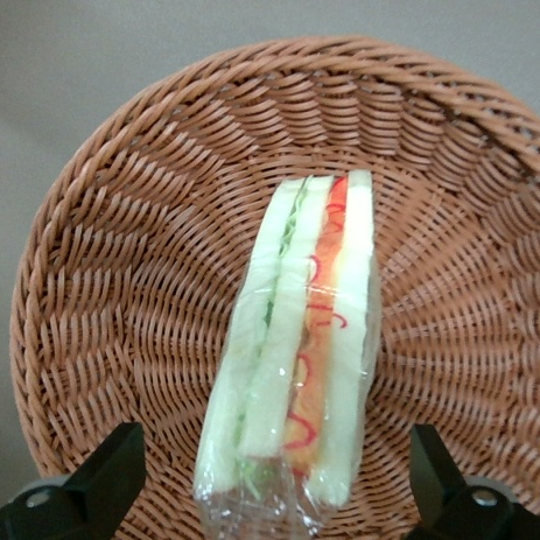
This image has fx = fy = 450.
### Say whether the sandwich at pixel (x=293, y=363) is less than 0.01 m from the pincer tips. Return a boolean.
false

